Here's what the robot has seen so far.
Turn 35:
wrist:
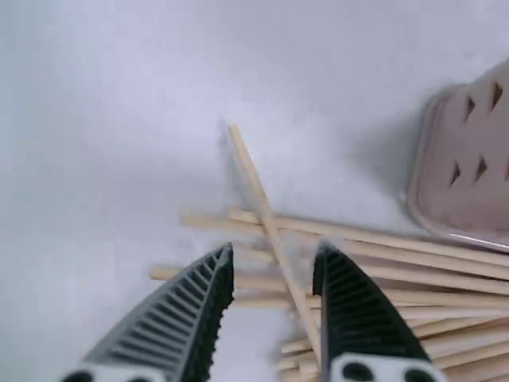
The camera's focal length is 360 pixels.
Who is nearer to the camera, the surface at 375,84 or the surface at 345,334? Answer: The surface at 345,334
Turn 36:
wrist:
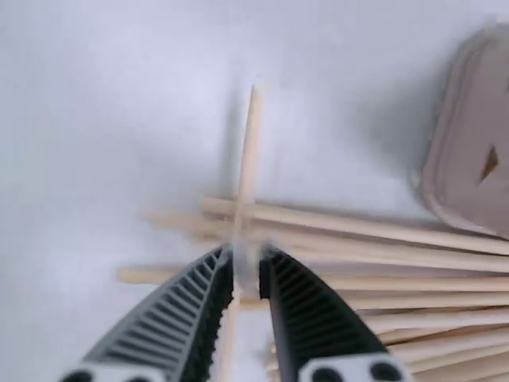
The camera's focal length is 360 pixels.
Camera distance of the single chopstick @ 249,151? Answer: ~142 mm
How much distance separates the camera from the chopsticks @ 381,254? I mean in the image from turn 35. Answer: ~176 mm
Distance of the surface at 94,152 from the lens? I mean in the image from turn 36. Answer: ~146 mm
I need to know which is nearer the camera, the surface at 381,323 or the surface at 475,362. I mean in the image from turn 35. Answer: The surface at 381,323
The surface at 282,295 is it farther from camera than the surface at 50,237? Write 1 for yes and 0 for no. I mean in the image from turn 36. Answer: 0
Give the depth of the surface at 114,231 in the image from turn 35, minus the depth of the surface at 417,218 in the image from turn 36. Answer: 33 mm
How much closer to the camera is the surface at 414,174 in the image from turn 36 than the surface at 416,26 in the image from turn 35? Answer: 32 mm
